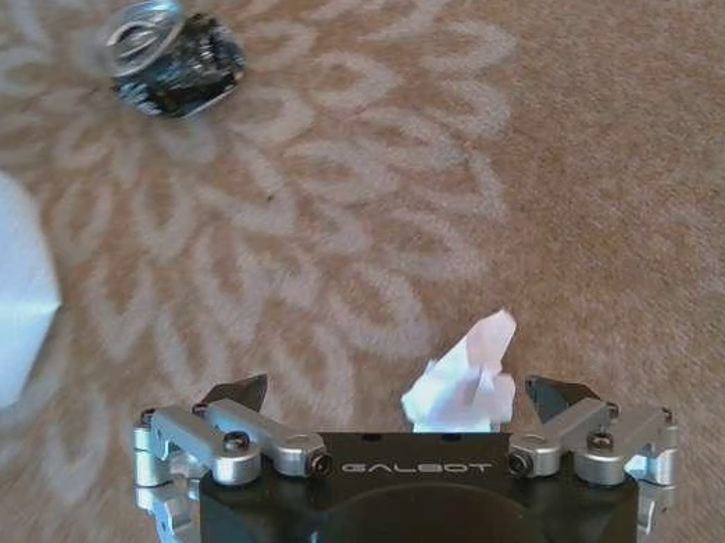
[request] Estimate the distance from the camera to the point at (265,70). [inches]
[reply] Roughly 12.9 inches from the viewpoint.
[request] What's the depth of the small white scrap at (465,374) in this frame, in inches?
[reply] 9.7 inches from the camera.
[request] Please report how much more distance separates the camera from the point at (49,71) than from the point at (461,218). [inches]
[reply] Approximately 1.8 inches.
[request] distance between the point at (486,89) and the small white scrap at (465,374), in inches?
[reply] The distance is about 6.6 inches.
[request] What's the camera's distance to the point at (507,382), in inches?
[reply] Maybe 9.9 inches.
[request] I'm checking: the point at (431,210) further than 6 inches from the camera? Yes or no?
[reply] Yes.
